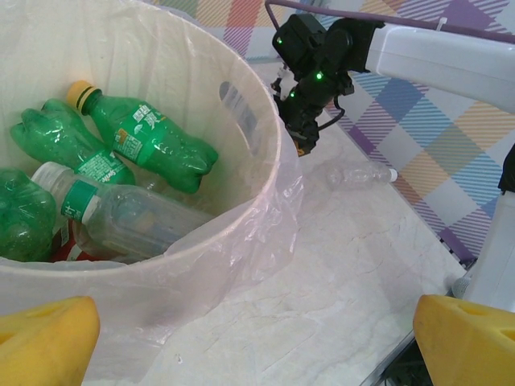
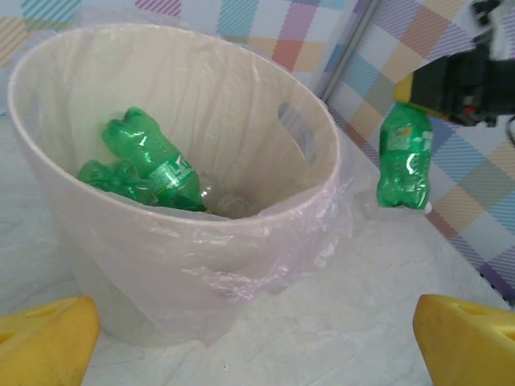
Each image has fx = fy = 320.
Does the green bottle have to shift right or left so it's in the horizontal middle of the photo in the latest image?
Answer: left
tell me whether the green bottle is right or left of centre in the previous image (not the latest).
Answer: left
